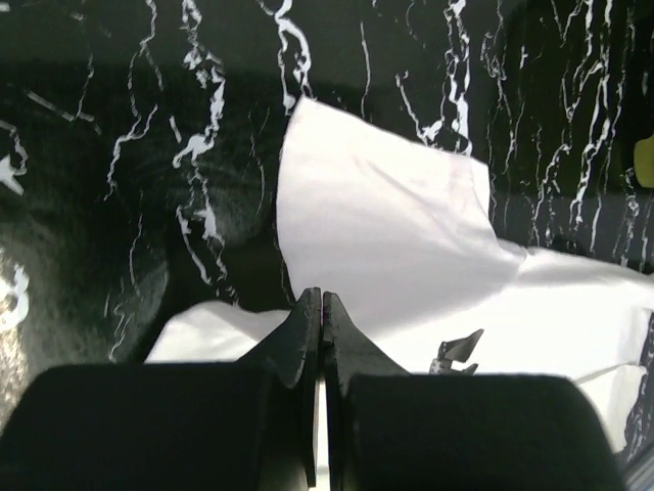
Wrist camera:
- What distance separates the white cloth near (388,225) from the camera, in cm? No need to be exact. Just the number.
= 27
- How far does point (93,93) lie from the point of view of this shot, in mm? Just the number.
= 170
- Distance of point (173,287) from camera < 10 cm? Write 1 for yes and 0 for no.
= 0
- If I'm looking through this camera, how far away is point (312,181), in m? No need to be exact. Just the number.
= 0.24
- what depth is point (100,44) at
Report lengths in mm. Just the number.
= 168
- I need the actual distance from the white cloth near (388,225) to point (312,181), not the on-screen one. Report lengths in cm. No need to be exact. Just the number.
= 7
